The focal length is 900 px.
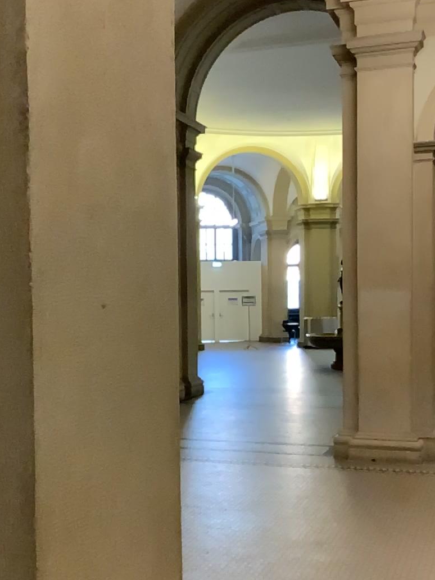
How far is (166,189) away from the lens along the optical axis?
1.86 meters

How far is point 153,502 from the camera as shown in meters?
1.84

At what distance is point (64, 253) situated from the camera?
57.5 inches

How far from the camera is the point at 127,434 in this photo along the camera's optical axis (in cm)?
171

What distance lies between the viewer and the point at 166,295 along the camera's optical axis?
186 centimetres

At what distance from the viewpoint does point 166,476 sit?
1889 mm

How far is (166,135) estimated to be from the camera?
1.86m

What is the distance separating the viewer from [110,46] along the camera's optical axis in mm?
1646

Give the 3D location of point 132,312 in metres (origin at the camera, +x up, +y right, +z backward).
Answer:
(-0.04, -0.16, -1.71)

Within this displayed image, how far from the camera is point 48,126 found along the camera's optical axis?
1414mm
